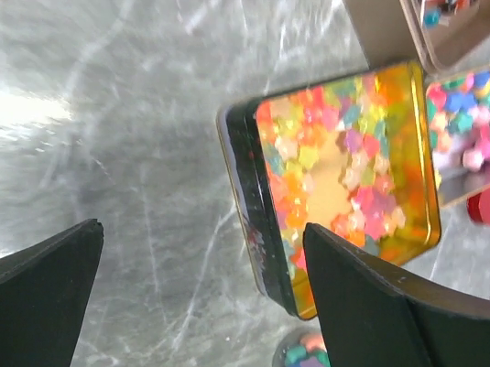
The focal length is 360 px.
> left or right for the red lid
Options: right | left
right
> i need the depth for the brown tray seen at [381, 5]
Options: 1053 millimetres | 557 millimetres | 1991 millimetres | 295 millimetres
295 millimetres
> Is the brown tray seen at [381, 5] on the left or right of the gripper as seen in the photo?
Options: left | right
right
